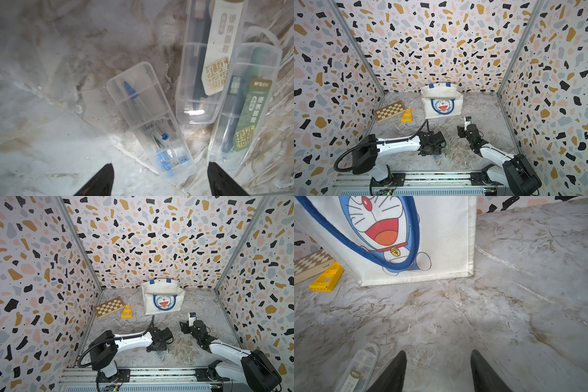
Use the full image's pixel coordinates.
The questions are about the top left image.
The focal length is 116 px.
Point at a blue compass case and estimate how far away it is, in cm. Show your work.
Position in the image: (149, 119)
Opposite edges: (125, 70), (185, 179)
Size in pixels = √((185 − 125)² + (179 − 70)²) = 124 px
Physical size ≈ 14.7 cm
Distance from the camera = focal length × physical size ÷ size in pixels = 116 × 14.7 ÷ 124 = 13.8 cm
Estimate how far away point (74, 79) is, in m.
0.106
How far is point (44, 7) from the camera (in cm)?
8.9
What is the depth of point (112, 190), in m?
0.150
